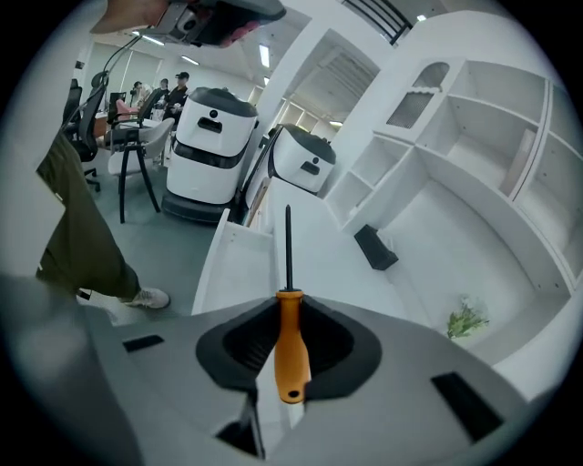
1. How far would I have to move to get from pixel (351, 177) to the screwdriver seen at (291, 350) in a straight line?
That's roughly 85.6 cm.
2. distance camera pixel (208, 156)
Maybe 80.3 cm.
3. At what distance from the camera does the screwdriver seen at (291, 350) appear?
The screwdriver seen at (291, 350) sits about 9.6 cm away.
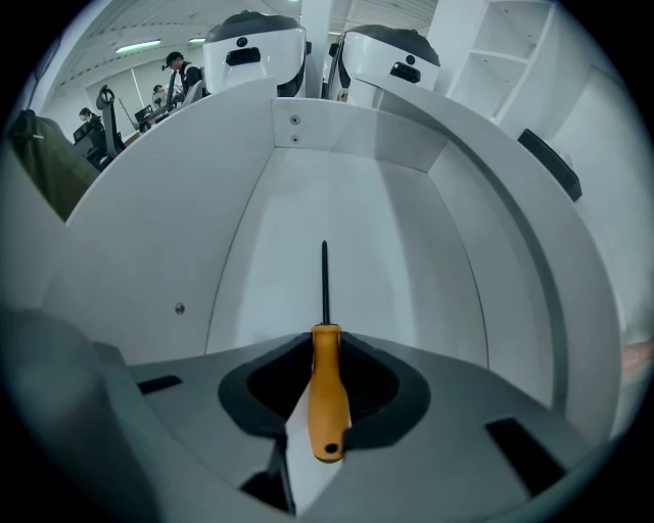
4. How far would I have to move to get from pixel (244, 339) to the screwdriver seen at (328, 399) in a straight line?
That's roughly 7.9 cm.
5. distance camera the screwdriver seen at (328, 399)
Maybe 9.1 cm.
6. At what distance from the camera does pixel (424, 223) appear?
Pixel (424, 223) sits about 17.8 cm away.
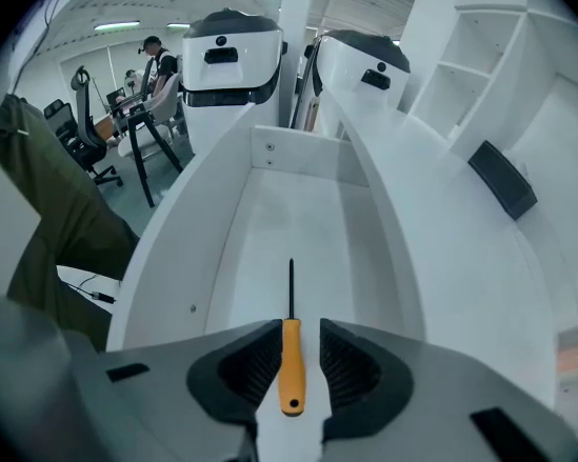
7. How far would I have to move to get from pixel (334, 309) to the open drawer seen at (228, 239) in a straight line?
That's roughly 16.6 cm.
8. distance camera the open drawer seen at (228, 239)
Maybe 21.4 cm.
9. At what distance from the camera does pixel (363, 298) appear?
Pixel (363, 298) sits about 18.3 cm away.
